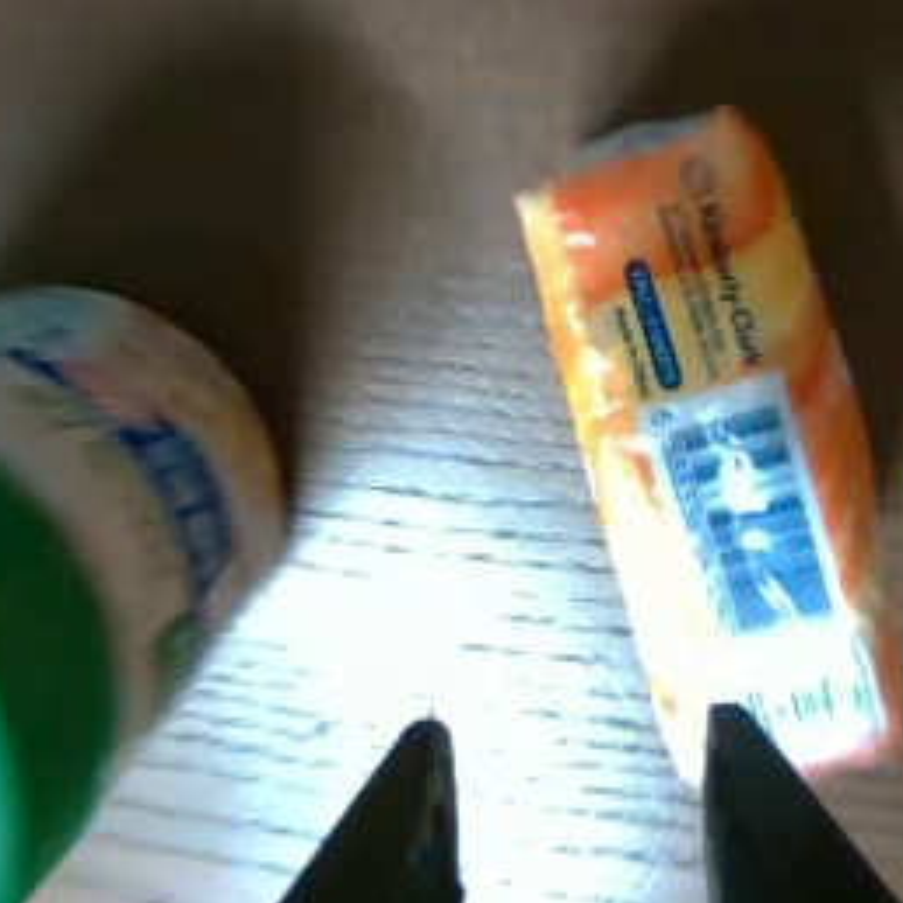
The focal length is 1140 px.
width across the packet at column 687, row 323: 3.1 cm
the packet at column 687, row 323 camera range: 11.9 cm
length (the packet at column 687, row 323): 7.4 cm
